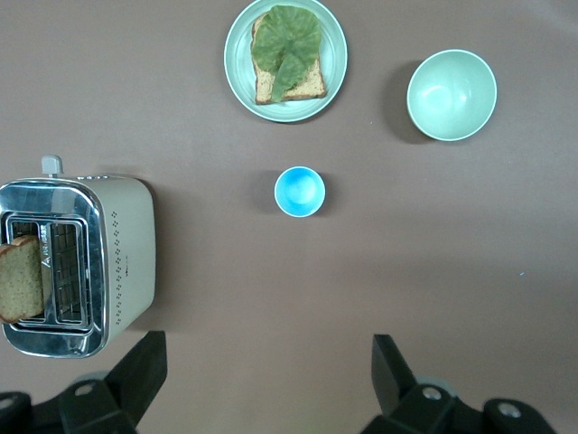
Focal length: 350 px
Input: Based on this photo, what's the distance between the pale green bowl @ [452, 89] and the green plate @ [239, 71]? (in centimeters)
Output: 35.1cm
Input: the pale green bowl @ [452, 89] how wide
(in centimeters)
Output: 13.1cm
